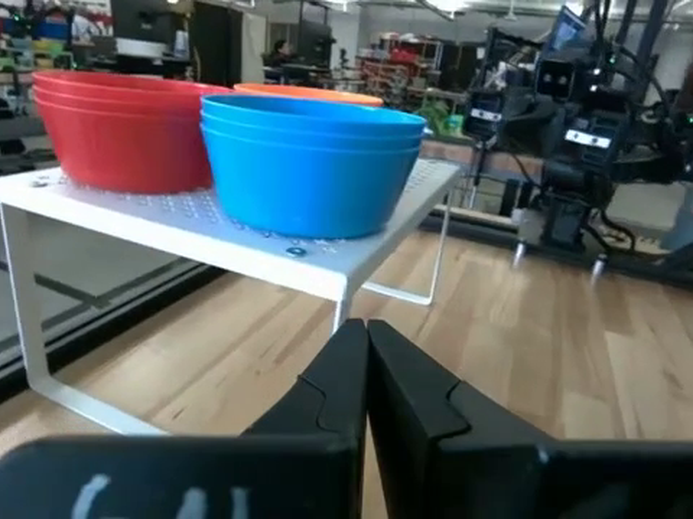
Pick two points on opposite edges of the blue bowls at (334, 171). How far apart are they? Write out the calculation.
Real span ≈ 10.2 cm
Edges: (207, 154), (406, 181)
Span in pixels = √((406 - 207)² + (181 - 154)²) = 201 px
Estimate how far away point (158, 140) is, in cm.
26.4
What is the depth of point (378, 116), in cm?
30.1
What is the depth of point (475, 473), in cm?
5.0
